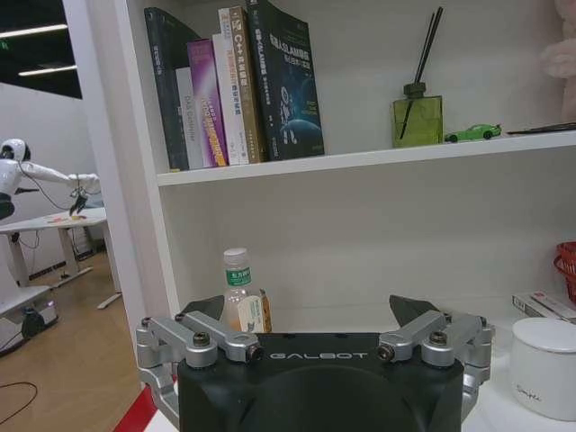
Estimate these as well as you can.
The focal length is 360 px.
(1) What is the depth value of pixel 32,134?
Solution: ~4023 millimetres
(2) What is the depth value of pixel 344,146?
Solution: ~723 millimetres
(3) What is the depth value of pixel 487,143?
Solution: ~479 millimetres
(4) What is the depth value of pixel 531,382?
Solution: ~437 millimetres
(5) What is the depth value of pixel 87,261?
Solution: ~4447 millimetres
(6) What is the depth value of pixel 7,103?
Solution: ~3785 millimetres
